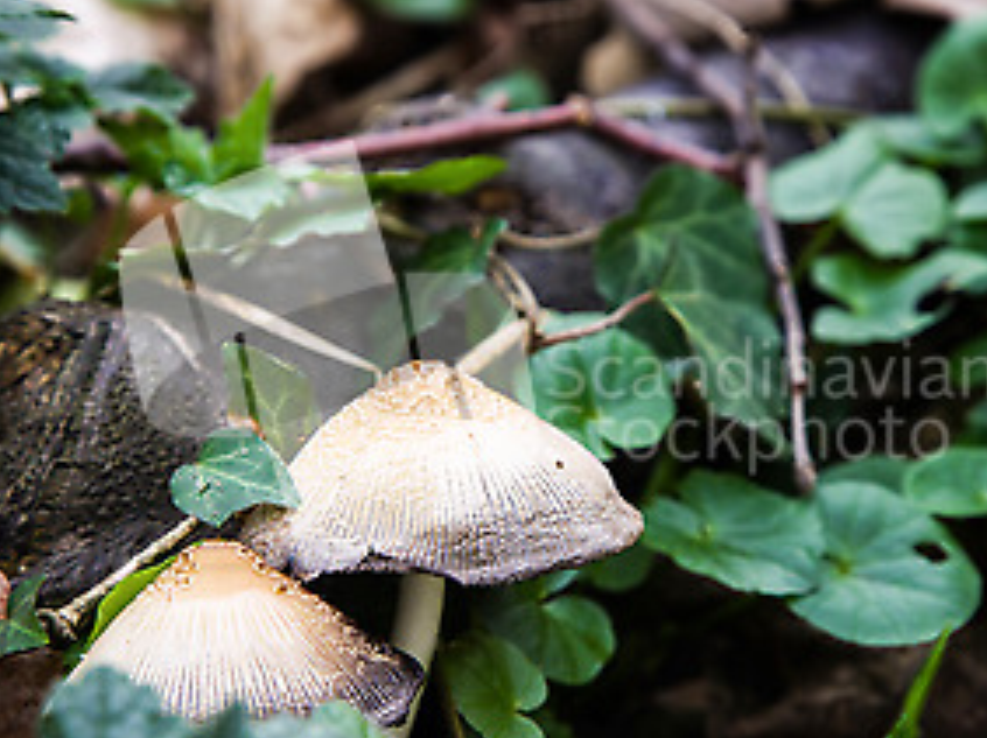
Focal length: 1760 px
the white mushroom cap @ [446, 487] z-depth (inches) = 6.2
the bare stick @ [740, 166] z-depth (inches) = 8.9
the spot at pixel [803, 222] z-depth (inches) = 8.9
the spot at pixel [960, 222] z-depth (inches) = 9.0
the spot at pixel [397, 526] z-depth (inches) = 6.2
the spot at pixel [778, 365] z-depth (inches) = 8.1
